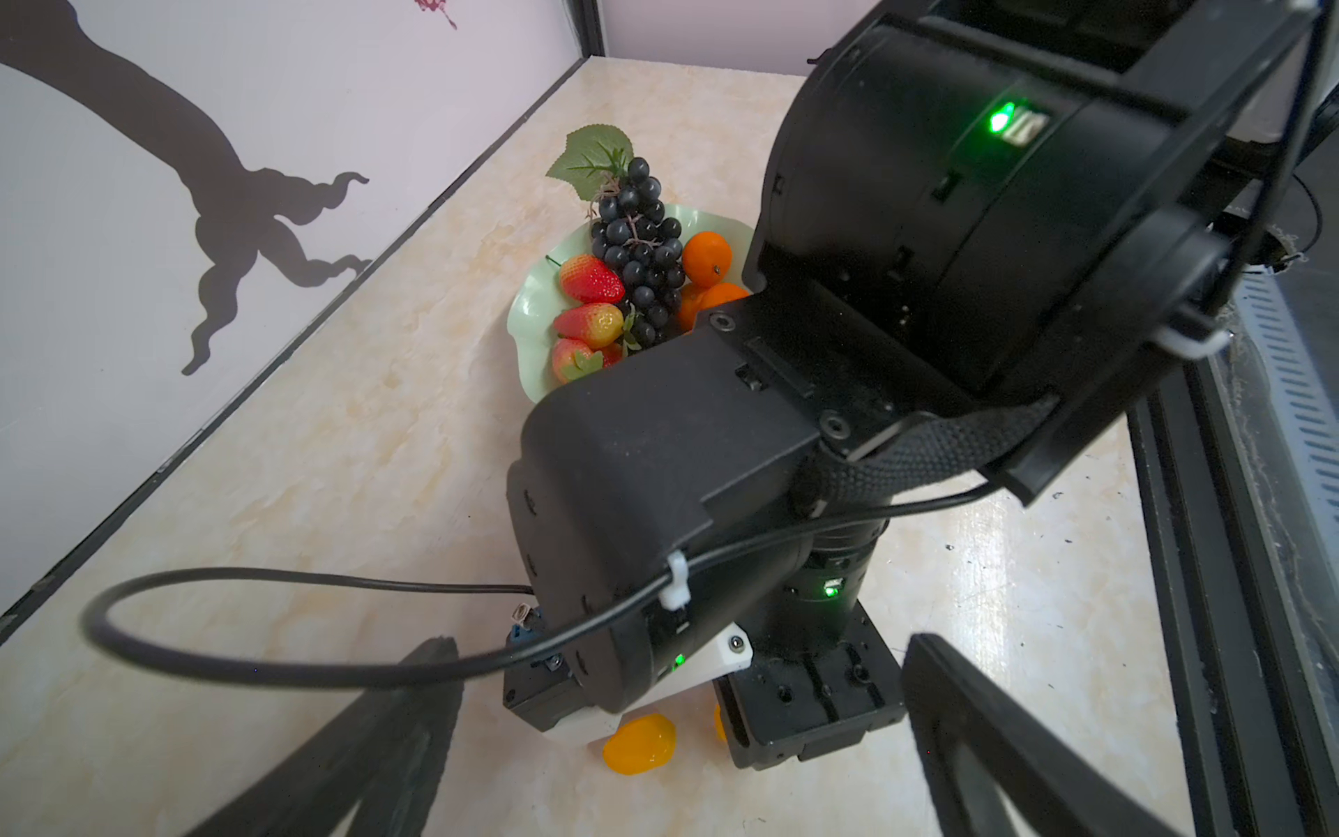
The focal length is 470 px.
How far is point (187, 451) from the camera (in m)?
0.417
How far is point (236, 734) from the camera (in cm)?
28.0
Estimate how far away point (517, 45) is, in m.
0.696
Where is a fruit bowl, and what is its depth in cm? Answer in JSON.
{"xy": [537, 303], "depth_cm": 38.9}
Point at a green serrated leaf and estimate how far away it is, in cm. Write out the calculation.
Location: (597, 152)
Opposite edges: (574, 187), (614, 127)
Apparent size = sqrt((614 - 574)**2 + (187 - 127)**2) = 72 px
Physical size ~ 6.2 cm
Depth = focal length * physical size / apparent size = 470 * 6.2 / 72 = 40.5 cm
